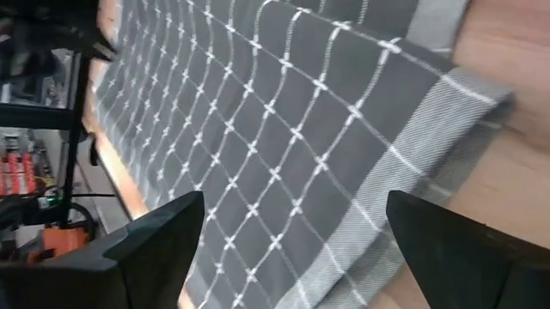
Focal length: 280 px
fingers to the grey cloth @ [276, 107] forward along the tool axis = 10 centimeters
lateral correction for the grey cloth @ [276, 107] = 1 centimeter to the left
